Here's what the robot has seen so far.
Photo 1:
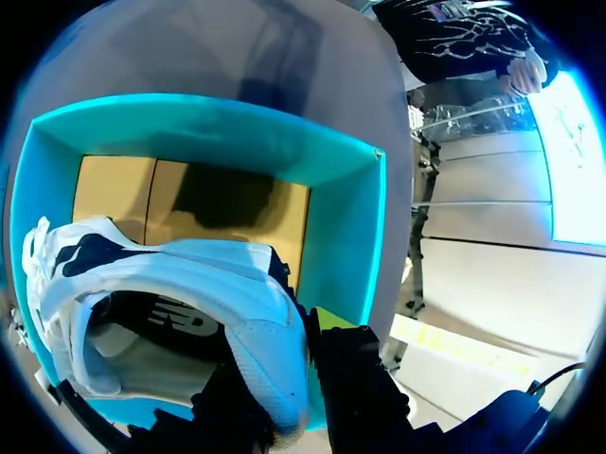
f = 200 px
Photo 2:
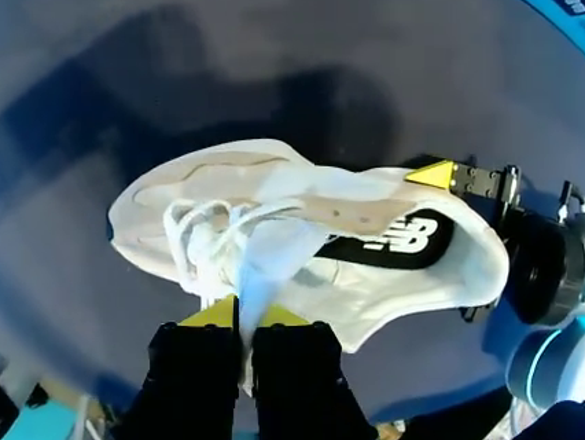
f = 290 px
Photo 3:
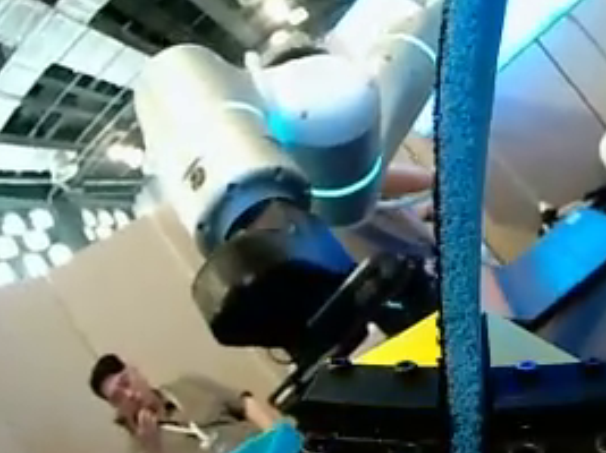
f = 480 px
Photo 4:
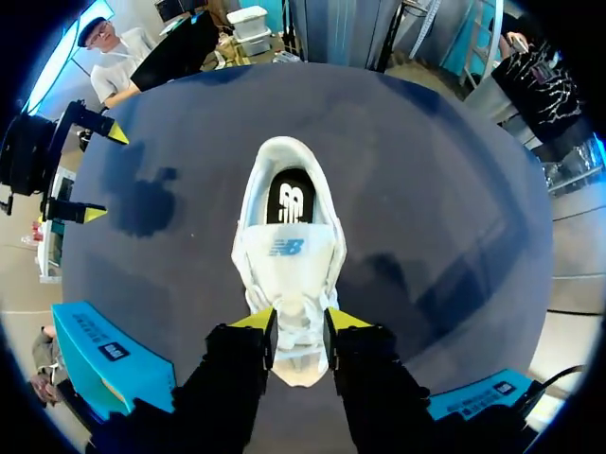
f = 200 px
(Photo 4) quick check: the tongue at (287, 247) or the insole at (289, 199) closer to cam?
The tongue
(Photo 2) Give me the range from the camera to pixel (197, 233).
152 millimeters
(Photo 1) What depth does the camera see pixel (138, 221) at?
187 millimeters
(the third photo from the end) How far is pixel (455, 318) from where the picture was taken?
320 millimeters
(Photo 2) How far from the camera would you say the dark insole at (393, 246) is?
221 millimeters
